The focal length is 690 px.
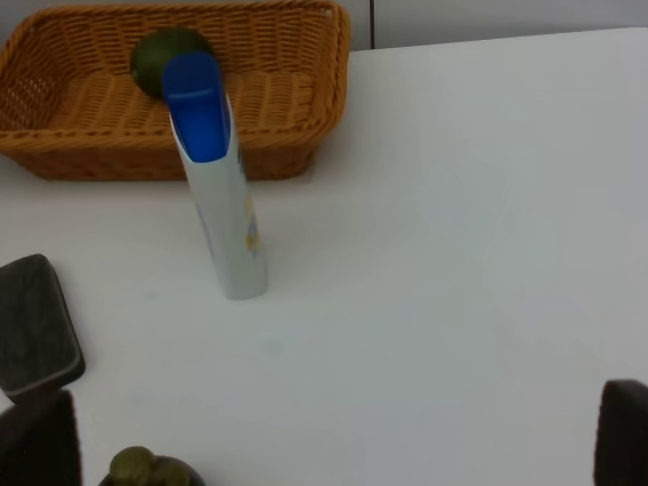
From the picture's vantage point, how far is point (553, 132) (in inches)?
22.16

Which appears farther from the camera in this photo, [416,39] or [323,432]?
[416,39]

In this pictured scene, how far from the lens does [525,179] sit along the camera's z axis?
1.735 ft

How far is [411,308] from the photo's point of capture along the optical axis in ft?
1.495

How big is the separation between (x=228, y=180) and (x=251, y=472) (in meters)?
0.163

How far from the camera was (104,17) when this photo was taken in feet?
2.052

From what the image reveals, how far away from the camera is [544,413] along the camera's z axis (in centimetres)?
40.1

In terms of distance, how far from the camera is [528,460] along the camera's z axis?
1.255 feet

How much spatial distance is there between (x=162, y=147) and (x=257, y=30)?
186 millimetres

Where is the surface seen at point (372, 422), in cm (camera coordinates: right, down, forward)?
(2.8, 10.4, 40.3)

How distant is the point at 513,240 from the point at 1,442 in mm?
432

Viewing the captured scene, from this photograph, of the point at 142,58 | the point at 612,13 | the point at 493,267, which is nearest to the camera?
the point at 493,267

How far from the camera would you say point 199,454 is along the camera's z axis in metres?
0.396

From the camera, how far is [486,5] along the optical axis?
675 mm

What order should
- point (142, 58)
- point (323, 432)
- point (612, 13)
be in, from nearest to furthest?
point (323, 432) < point (142, 58) < point (612, 13)

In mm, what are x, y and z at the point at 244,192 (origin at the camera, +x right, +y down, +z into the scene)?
(-46, -30, 406)

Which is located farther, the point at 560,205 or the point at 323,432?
the point at 560,205

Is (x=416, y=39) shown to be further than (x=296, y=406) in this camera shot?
Yes

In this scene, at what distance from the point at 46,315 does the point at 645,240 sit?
0.402 metres

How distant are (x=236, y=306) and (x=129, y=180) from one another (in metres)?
0.159

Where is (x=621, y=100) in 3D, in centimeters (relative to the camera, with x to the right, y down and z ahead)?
(24.7, -11.8, 58.4)

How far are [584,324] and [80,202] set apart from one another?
0.376 metres

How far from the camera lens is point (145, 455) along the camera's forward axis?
1.096 ft
